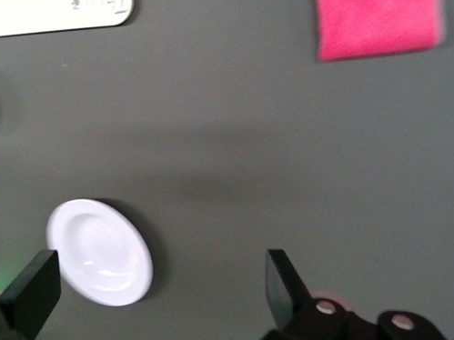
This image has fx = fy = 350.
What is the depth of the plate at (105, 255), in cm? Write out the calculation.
Physical size ≈ 21.7 cm
Edge pixels: (77, 200), (124, 305)
Size in the image = √((124 − 77)² + (305 − 200)²) = 115 px
Distance from the camera = focal length × physical size ÷ size in the image = 350 × 21.7 ÷ 115 = 66.0 cm
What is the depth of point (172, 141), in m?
0.552
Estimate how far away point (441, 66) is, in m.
0.390
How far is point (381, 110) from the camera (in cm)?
42.5
